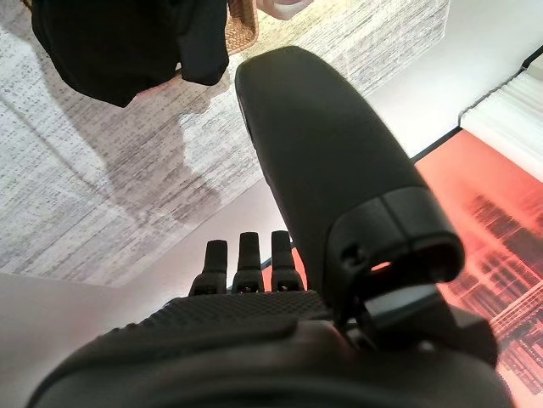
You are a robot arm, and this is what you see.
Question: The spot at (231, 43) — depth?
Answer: 53.1 cm

